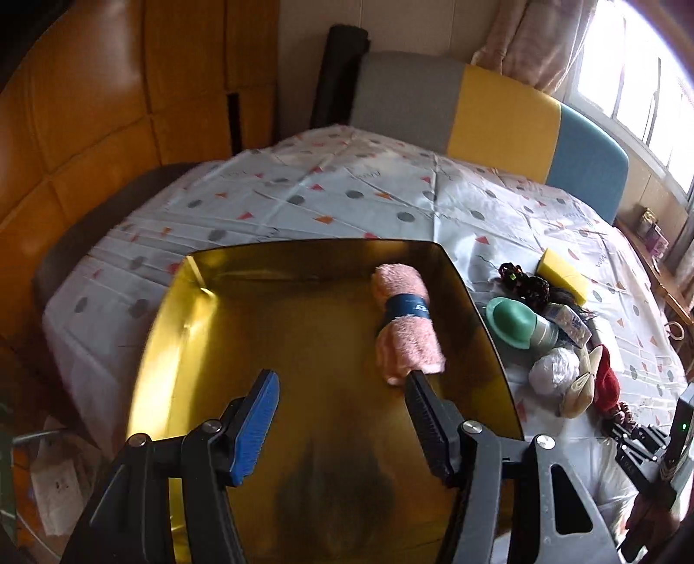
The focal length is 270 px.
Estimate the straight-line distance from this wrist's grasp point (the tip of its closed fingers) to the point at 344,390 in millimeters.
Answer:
93

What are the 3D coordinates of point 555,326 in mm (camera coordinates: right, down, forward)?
(237, 26, 225)

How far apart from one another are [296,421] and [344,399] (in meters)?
0.044

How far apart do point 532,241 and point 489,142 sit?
0.511 meters

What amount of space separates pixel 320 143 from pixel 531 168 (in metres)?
0.723

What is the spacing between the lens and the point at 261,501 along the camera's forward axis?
15.1 centimetres

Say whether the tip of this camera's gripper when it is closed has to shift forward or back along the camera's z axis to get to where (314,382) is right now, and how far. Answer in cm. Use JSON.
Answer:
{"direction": "forward", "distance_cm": 8.9}

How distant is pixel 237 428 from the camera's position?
0.232ft

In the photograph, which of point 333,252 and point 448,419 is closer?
point 448,419

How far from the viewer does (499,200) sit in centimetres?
50.0

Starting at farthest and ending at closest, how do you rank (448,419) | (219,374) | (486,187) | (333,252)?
(486,187) → (333,252) → (219,374) → (448,419)

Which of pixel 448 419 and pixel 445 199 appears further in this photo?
pixel 445 199

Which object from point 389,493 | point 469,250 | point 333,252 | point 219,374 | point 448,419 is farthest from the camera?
point 469,250

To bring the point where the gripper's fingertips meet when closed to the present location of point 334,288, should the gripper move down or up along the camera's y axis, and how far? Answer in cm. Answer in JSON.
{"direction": "up", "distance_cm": 5.0}

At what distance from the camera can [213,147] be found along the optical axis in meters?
0.865

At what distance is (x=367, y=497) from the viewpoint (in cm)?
15.9

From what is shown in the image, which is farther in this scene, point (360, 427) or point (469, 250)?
point (469, 250)

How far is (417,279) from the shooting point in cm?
25.2

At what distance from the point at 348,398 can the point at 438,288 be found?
147mm

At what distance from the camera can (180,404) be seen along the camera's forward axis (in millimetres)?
194

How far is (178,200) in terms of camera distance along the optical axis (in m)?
0.429

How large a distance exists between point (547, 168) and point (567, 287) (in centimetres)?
66.7

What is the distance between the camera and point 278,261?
0.278m

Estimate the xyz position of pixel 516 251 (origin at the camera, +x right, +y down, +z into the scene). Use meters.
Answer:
(0.298, -0.087, 0.375)

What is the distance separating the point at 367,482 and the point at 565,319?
258 millimetres

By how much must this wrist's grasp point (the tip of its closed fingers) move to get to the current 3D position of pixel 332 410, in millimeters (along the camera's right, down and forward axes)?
(-7, 52, 73)

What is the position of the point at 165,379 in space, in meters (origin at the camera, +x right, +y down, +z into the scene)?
(-0.156, 0.068, 0.192)
